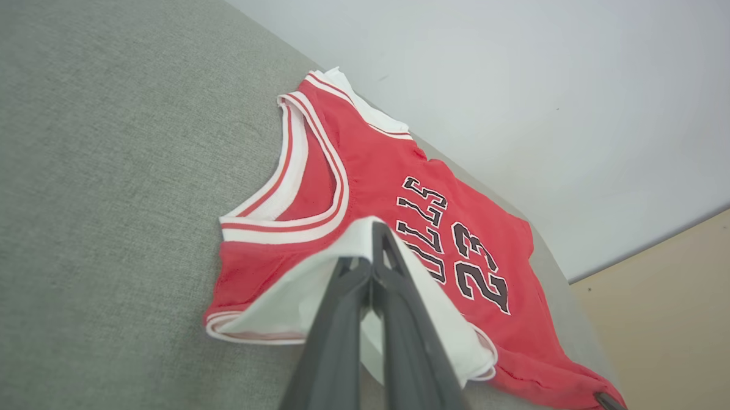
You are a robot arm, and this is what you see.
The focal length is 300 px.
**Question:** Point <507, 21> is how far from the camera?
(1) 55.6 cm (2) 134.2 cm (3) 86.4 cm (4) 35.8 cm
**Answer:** (1) 55.6 cm

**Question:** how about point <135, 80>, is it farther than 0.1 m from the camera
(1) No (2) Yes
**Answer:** (2) Yes

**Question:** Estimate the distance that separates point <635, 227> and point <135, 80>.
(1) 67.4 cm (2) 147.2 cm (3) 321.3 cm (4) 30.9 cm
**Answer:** (2) 147.2 cm

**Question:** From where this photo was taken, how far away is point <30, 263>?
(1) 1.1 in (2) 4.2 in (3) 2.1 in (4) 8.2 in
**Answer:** (2) 4.2 in

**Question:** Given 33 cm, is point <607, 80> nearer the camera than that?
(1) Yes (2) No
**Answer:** (2) No

